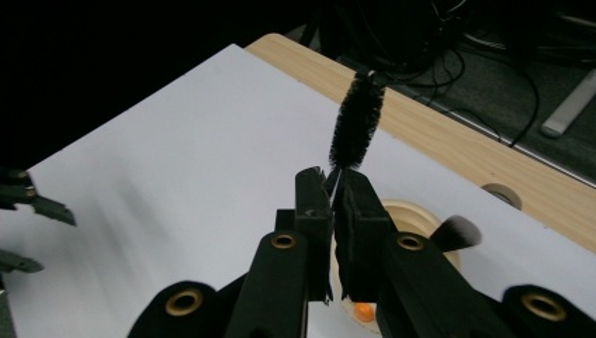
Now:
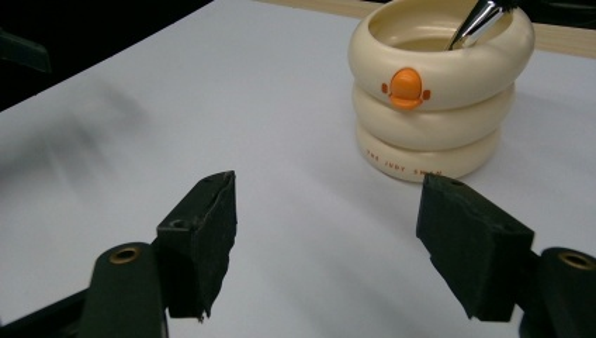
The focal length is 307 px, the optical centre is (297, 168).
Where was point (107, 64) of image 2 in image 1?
[119, 132]
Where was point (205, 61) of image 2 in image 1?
[211, 150]
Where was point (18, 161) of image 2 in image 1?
[50, 247]
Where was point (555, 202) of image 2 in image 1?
out of view
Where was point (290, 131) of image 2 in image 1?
hidden
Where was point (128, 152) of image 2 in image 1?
[146, 257]
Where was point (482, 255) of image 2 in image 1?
on the gripper
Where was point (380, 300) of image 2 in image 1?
out of view
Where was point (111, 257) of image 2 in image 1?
on the gripper
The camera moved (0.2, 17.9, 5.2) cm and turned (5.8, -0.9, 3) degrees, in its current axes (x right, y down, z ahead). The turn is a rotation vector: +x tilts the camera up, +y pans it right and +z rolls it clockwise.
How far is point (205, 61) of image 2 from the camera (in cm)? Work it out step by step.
Match in image 1: (211, 150)
Lens distortion: small
Without the rotation = (211, 150) rotated by (-5.8, 0.9, -3) degrees = (216, 185)
Disparity in y = 185 - 61 = 124 px
Pixels from centre = 185 - 168 = 17 px
Depth = (focal length × move down - pixels from centre × move ahead) / disparity = (307 × 17.9 - 17 × 5.2) / 124 = (5495.3 - 88.4) / 124 = 5406.9 / 124 = 43.6 cm
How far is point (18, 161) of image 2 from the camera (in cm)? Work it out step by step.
Match in image 1: (50, 247)
Lens distortion: small
Without the rotation = (50, 247) rotated by (-5.8, 0.9, -3) degrees = (55, 293)
Disparity in y = 293 - 161 = 132 px
Pixels from centre = 293 - 168 = 125 px
Depth = (focal length × move down - pixels from centre × move ahead) / disparity = (307 × 17.9 - 125 × 5.2) / 132 = (5495.3 - 650) / 132 = 4845.3 / 132 = 36.7 cm
